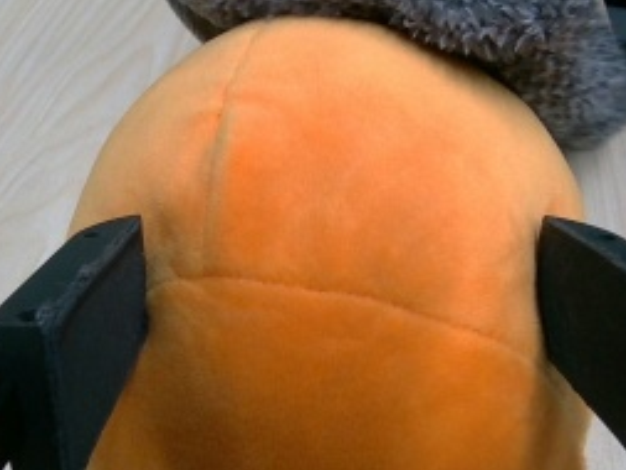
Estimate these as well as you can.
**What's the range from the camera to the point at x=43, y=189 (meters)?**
0.215

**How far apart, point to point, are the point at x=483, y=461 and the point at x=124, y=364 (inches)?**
2.1

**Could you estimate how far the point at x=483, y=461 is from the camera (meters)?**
0.080

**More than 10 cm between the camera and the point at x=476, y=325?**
No.

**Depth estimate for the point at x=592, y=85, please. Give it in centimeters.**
12.8

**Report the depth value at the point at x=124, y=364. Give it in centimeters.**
7.9

